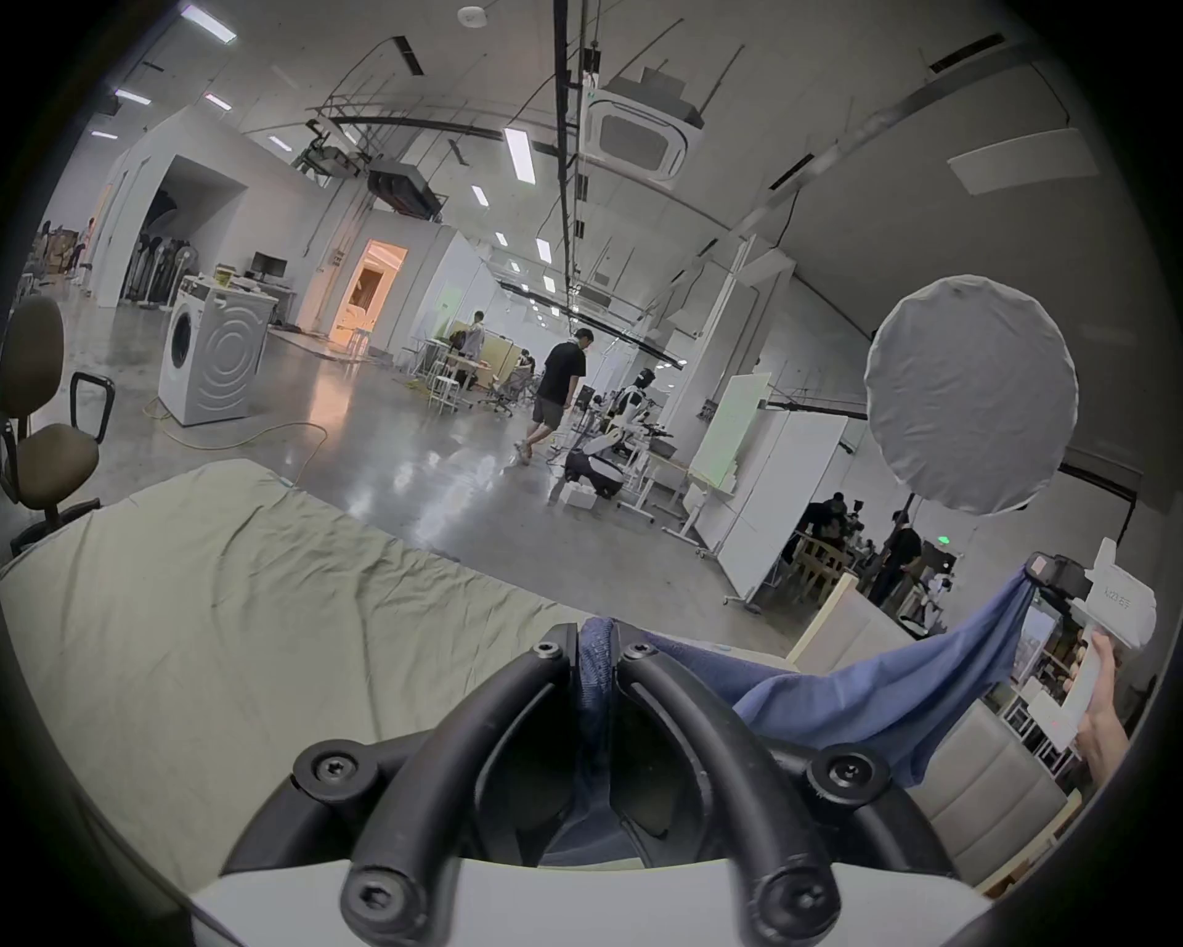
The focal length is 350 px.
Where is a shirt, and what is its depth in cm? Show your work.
Position in the image: (564, 363)
Opposite edges: (554, 402), (573, 341)
Span in pixels = sqrt((573 - 554)^2 + (402 - 341)^2) = 64 px
Physical span ≈ 70.9 cm
Depth = focal length * physical span / span in pixels = 350 * 70.9 / 64 = 387.7 cm
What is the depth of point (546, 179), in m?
4.955
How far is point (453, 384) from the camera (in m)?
4.685
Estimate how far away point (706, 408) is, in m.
5.730
